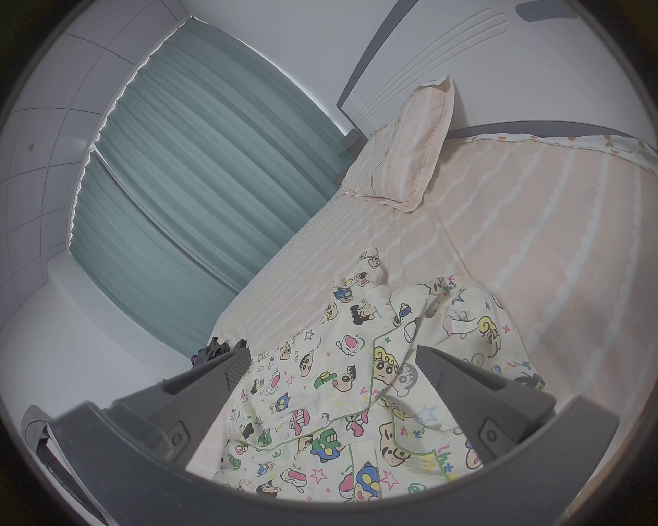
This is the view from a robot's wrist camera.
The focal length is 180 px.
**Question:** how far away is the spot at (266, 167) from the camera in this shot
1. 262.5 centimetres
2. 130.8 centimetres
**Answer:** 2

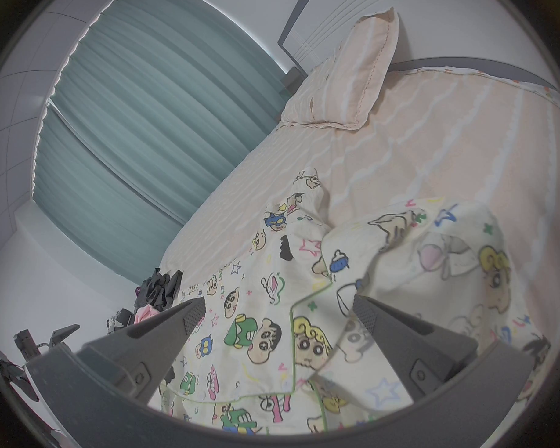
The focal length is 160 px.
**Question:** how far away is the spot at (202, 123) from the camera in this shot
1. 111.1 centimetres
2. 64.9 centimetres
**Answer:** 1

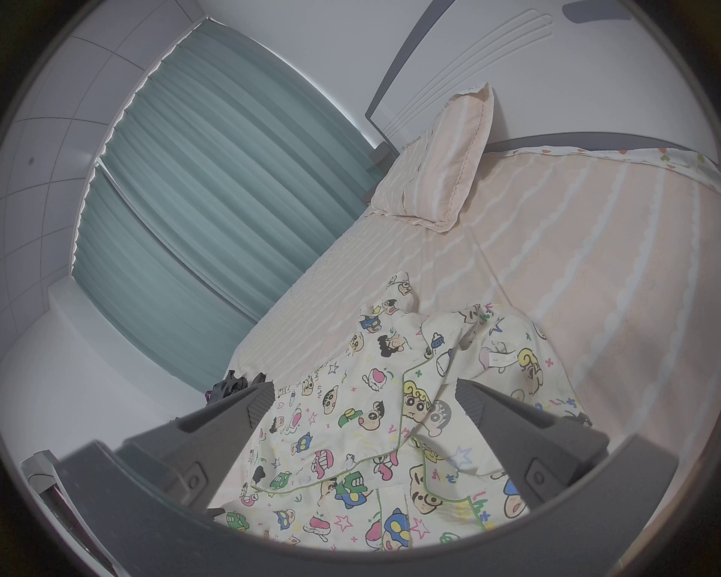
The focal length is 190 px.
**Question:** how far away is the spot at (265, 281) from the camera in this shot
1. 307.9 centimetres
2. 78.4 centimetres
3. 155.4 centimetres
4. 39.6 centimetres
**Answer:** 3

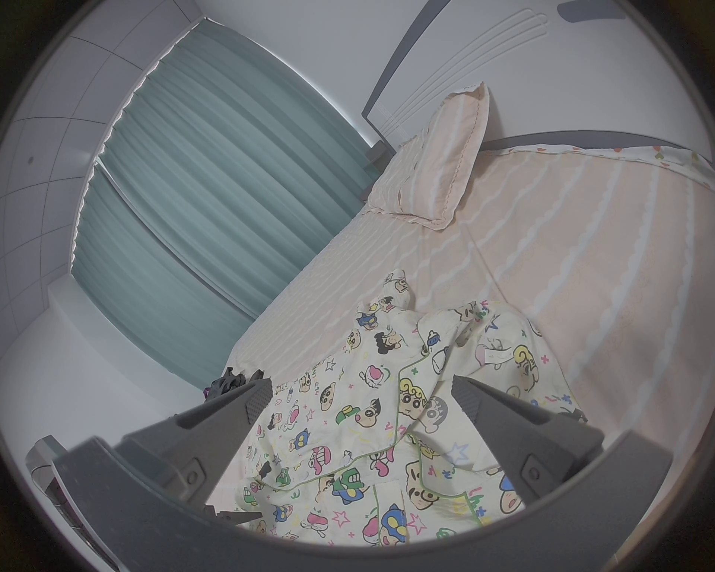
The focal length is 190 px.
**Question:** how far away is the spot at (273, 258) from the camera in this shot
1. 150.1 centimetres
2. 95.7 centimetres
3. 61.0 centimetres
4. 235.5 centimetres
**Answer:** 1

